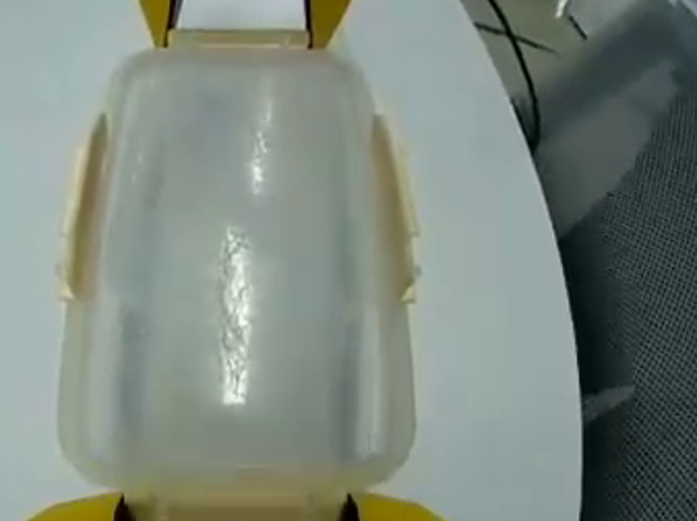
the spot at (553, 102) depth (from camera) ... 322 millimetres
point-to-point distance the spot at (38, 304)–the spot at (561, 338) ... 293 millimetres
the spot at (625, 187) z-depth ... 275 millimetres
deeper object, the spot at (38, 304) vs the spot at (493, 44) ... The spot at (493, 44)
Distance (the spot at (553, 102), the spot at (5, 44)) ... 465 millimetres
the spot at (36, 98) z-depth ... 236 millimetres
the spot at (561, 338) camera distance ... 242 millimetres
